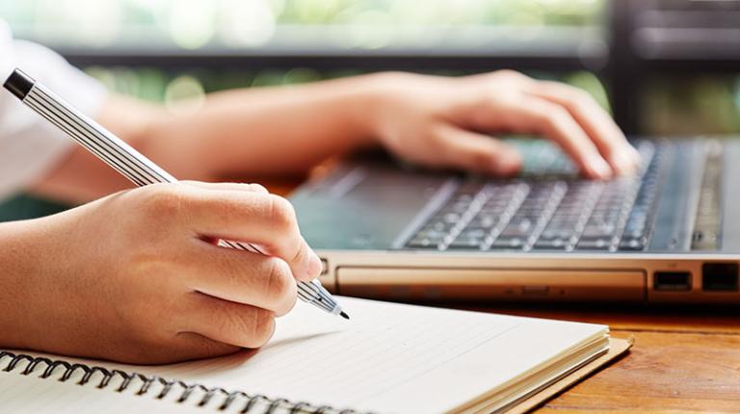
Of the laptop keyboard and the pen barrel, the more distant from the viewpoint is the laptop keyboard.
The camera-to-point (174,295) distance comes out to 571 mm.
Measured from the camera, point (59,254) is 587 mm away.
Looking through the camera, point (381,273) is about 655 mm away.
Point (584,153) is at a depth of 801 mm.
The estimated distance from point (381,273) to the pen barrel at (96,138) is 135 mm.
